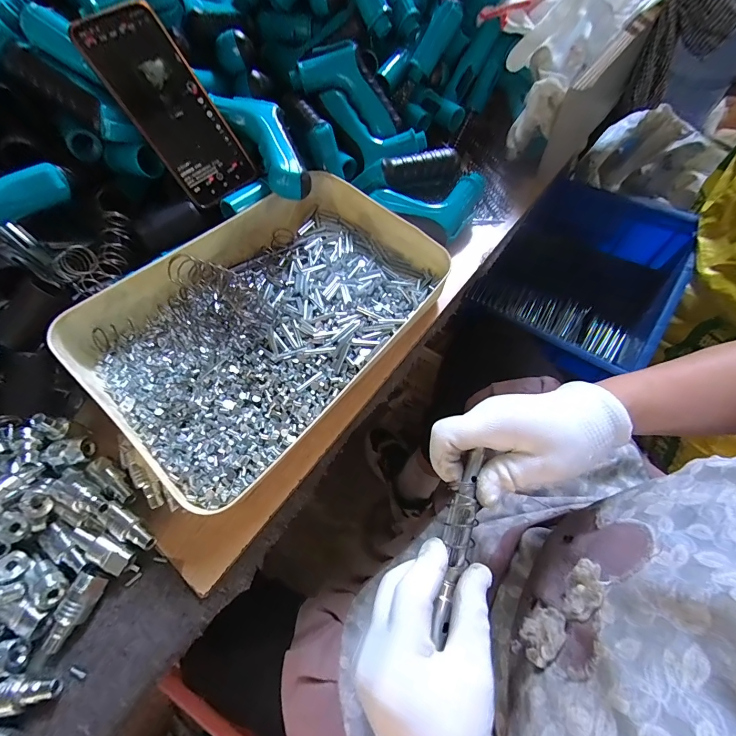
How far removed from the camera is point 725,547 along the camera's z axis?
0.183 meters

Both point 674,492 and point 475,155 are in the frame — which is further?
point 475,155

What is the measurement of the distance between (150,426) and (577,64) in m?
0.561

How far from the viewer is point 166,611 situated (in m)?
0.280

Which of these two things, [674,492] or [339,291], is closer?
[674,492]

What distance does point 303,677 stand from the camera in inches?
14.06

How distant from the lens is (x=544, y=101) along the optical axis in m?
0.418

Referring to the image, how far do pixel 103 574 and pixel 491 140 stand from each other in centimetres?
62.8

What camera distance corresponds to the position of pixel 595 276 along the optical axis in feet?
2.524

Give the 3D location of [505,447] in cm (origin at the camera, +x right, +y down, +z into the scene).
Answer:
(9.6, 5.5, 25.2)

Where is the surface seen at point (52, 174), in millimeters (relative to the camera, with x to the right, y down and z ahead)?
(-270, -166, 311)

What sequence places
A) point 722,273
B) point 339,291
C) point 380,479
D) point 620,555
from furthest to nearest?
point 380,479
point 722,273
point 339,291
point 620,555

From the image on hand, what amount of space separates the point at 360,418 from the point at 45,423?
275 millimetres

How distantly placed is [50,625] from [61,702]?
5.0 centimetres

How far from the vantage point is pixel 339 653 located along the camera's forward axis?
15.04 inches

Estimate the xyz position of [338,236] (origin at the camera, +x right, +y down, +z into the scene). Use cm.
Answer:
(-3.5, -15.4, 42.7)

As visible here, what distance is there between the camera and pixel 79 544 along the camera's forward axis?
0.287m

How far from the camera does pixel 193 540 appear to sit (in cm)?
29.4

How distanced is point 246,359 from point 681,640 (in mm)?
326

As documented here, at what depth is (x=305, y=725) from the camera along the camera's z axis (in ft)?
1.134

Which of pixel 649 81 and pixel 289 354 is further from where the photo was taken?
pixel 649 81

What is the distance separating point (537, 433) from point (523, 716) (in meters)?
0.161

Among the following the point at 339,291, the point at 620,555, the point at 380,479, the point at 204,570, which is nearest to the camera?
the point at 620,555
